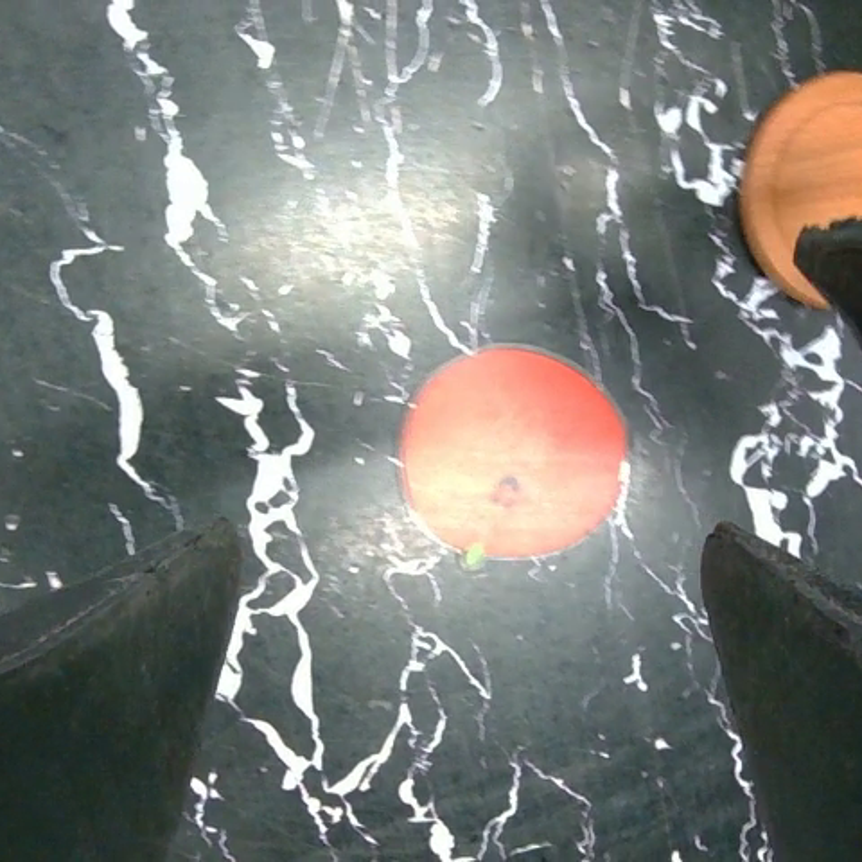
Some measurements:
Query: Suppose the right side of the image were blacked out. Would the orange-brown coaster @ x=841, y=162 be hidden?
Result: yes
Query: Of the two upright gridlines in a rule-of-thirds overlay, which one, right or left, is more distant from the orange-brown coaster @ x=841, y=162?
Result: left
